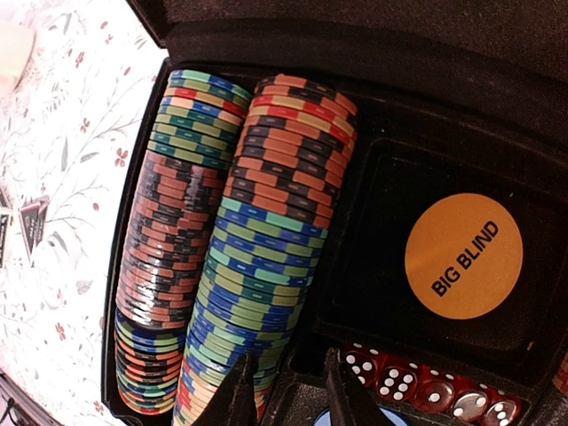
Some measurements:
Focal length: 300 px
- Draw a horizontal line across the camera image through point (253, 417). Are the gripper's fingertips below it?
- no
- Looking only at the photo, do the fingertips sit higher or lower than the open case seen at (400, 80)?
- lower
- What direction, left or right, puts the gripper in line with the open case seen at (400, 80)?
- right
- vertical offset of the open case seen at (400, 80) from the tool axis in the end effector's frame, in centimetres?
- up: 8.8 centimetres
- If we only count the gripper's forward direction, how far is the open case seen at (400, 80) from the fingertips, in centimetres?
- 2.9 centimetres
